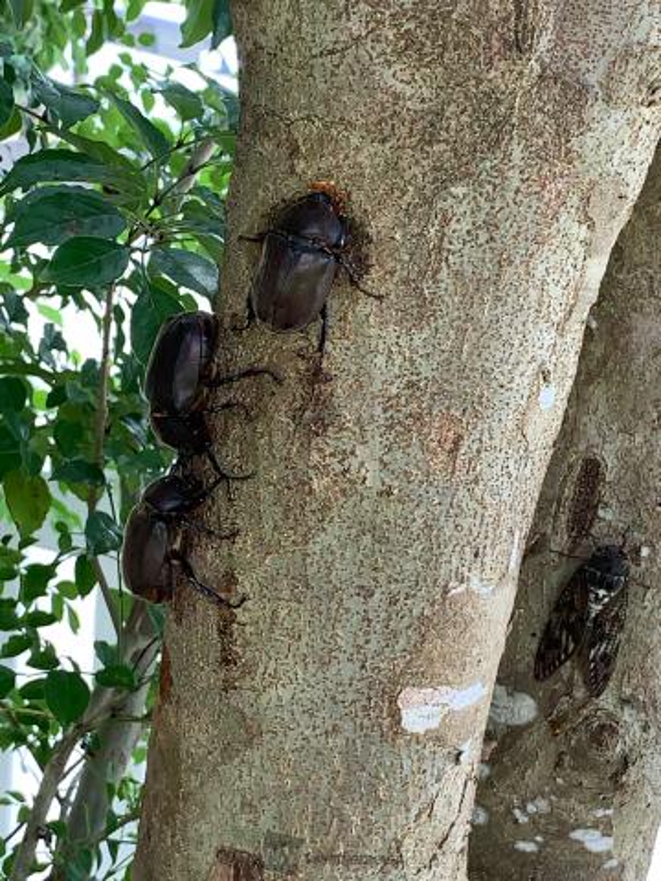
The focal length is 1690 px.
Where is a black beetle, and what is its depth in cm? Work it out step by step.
Location: (188, 384)
Endpoints: (188, 312), (188, 457)
Span in pixels = 457 - 312 = 145 px
Real span: about 4.7 cm
Distance from the camera = focal length * real span / span in pixels = 1690 * 4.7 / 145 = 54.8 cm
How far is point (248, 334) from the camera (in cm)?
52.3
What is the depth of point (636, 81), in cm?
51.7
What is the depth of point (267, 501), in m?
0.520
